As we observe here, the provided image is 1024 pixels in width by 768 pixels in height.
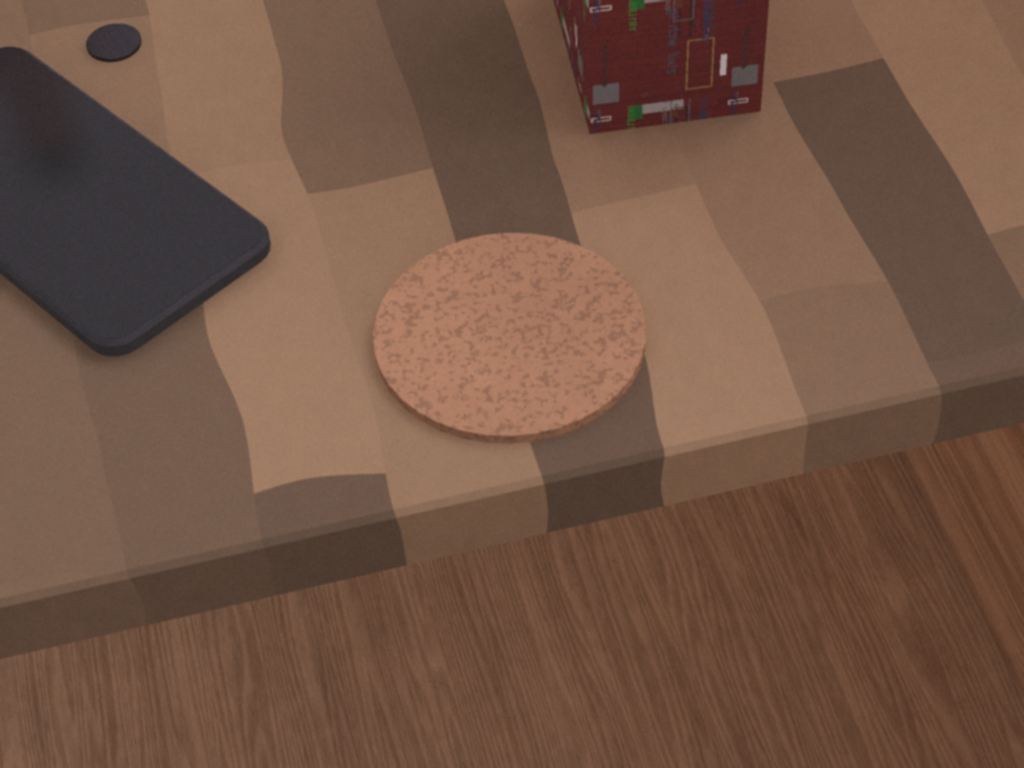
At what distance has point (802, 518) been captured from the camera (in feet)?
5.192

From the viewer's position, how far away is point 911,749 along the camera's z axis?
56.98 inches

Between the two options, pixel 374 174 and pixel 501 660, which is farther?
pixel 501 660

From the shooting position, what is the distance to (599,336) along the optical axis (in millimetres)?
675

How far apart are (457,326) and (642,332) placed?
2.42 inches

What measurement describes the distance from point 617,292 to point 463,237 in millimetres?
62

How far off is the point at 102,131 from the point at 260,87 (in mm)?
63

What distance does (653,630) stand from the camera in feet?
4.987

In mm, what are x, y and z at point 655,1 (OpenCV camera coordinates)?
(49, -132, 702)

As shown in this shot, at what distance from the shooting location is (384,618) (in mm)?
1535

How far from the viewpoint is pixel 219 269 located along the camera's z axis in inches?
27.37

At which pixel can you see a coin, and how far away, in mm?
(113, 42), 785 mm

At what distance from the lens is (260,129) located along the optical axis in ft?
2.470

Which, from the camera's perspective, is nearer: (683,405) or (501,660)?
(683,405)

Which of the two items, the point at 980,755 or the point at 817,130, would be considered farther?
the point at 980,755

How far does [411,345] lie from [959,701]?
905mm

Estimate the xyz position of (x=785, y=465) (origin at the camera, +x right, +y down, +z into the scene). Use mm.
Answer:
(90, 27, 669)

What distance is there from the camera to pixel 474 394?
0.661 meters
